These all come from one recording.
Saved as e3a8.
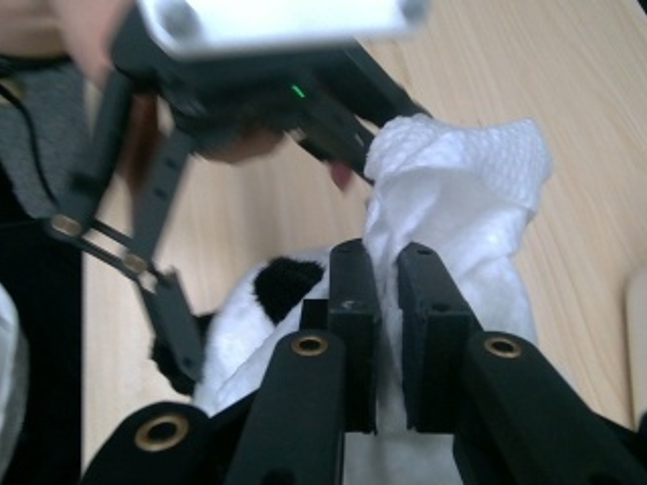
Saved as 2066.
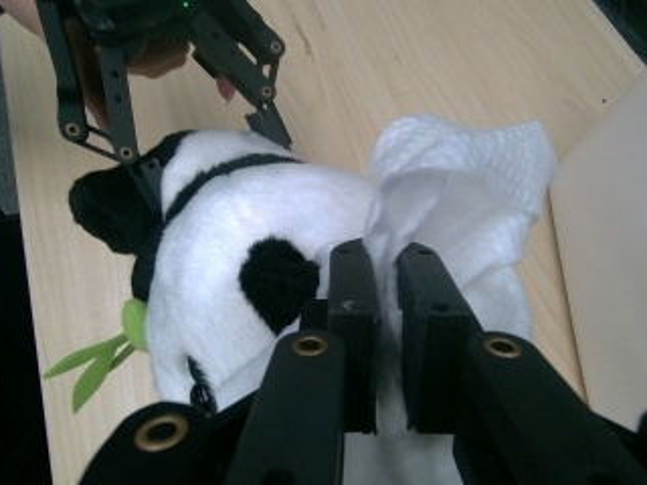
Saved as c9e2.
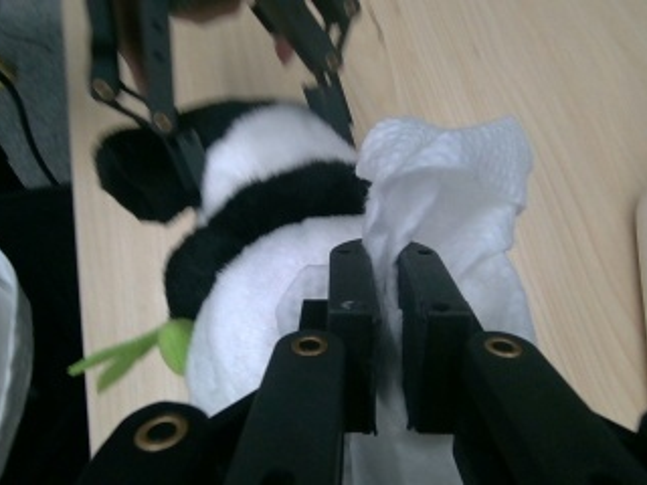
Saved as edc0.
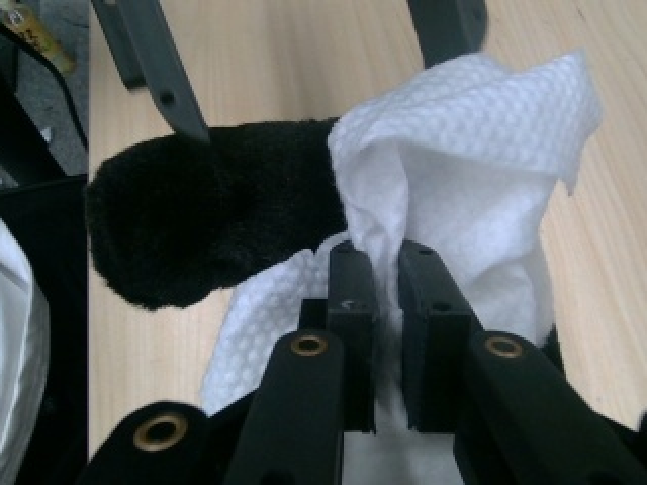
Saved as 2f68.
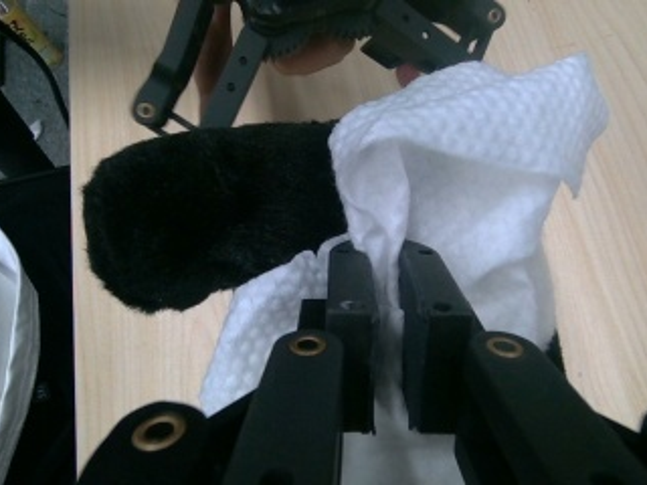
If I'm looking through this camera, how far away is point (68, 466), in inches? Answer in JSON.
{"estimate_in": 12.7}
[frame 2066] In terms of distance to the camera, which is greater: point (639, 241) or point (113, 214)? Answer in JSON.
{"estimate": "point (639, 241)"}
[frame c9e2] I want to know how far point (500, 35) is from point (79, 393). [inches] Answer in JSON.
{"estimate_in": 19.1}
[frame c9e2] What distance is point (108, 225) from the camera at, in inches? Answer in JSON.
{"estimate_in": 12.3}
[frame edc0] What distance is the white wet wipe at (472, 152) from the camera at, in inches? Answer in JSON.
{"estimate_in": 3.5}
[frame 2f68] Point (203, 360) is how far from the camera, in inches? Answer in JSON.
{"estimate_in": 9.2}
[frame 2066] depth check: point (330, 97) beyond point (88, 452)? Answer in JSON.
{"estimate": true}
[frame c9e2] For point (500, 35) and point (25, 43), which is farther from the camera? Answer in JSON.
{"estimate": "point (25, 43)"}
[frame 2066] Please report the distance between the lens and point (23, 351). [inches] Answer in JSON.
{"estimate_in": 15.2}
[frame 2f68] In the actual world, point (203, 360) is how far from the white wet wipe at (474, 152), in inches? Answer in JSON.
{"estimate_in": 7.5}
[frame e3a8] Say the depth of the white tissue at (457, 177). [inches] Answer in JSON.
{"estimate_in": 4.0}
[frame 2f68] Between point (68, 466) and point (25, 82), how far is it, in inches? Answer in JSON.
{"estimate_in": 44.0}
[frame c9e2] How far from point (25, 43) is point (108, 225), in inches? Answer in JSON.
{"estimate_in": 46.7}
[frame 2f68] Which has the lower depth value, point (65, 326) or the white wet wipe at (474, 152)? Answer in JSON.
{"estimate": "white wet wipe at (474, 152)"}
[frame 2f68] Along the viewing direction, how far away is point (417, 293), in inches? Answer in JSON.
{"estimate_in": 3.1}
